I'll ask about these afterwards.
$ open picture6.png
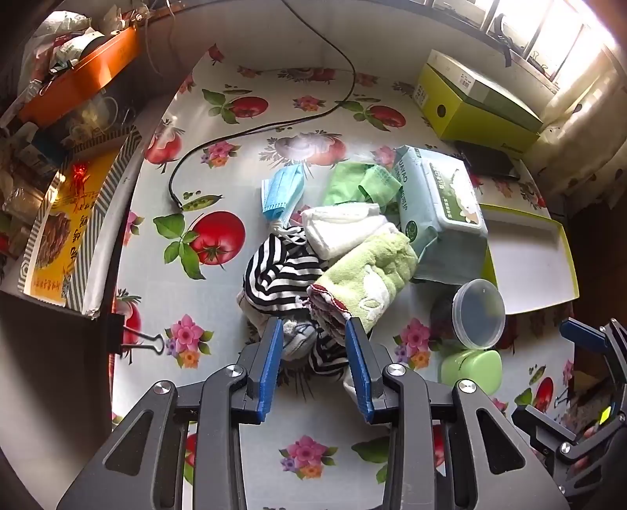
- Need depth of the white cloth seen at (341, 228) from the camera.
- 8.7 inches
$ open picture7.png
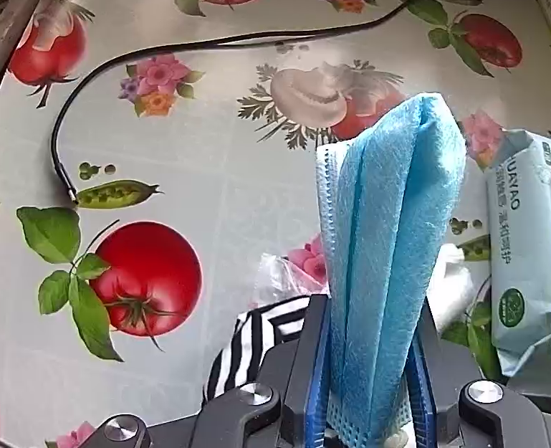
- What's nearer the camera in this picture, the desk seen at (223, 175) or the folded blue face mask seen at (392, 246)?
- The folded blue face mask
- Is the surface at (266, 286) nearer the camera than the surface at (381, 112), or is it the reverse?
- The surface at (266, 286)
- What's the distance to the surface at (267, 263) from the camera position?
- 10.0 inches
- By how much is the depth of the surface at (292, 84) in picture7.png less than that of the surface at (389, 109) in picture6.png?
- 2.5 inches
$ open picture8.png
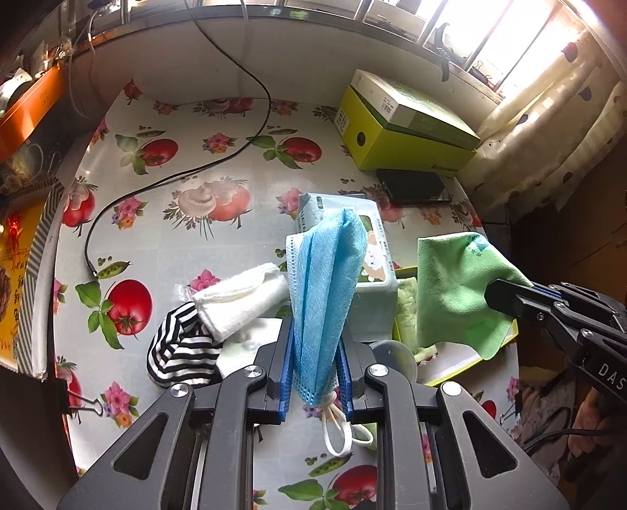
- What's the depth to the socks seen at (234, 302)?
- 8.5 inches
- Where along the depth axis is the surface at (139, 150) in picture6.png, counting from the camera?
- 12.4 inches
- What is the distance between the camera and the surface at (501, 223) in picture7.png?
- 10.1 inches
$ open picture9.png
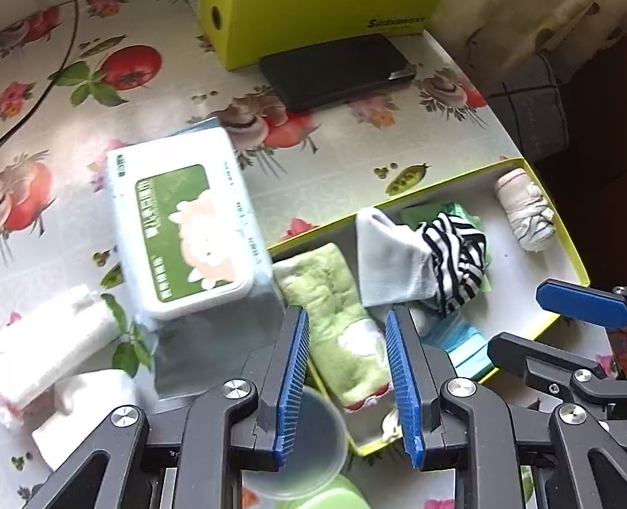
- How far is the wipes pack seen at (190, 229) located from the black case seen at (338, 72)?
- 9.5 inches
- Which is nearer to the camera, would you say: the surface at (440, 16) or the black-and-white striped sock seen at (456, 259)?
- The black-and-white striped sock seen at (456, 259)
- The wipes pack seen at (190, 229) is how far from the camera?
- 8.1 inches
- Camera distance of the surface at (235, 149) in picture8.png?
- 13.6 inches
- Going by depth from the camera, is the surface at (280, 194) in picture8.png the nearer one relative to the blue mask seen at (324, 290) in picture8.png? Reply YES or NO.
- NO
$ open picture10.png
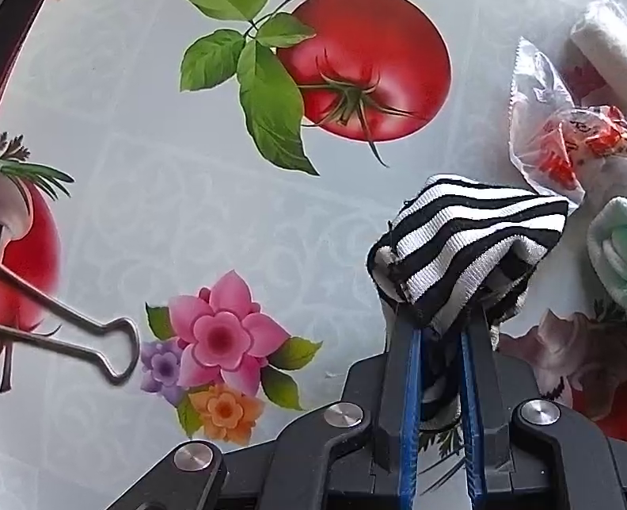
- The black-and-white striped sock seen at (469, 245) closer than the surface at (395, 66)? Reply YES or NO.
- YES
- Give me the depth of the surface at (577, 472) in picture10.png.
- 2.4 inches
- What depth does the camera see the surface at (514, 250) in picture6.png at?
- 11.1 inches
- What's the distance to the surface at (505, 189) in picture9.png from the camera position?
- 12.4 inches
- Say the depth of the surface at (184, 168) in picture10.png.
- 6.5 inches
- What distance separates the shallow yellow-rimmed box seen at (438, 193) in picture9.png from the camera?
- 12.0 inches
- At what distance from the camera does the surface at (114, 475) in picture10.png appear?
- 6.0 inches
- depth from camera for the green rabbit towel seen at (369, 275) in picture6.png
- 7.2 inches
